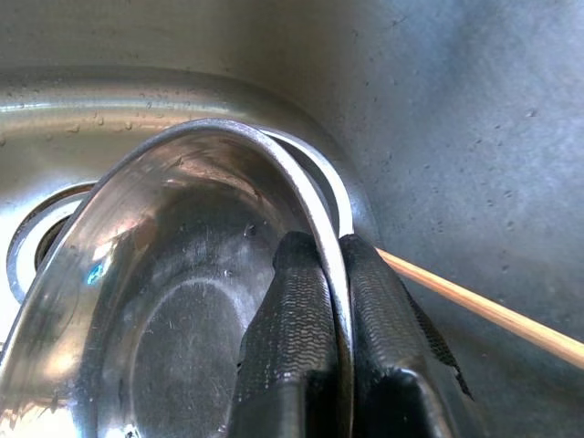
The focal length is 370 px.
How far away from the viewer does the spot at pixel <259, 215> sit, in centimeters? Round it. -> 14
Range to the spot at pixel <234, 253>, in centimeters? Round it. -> 14
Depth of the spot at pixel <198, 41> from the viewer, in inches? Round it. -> 11
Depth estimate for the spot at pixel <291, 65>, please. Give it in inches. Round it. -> 10
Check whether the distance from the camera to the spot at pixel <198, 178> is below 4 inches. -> Nope.
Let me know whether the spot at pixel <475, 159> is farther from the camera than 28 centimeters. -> Nope.
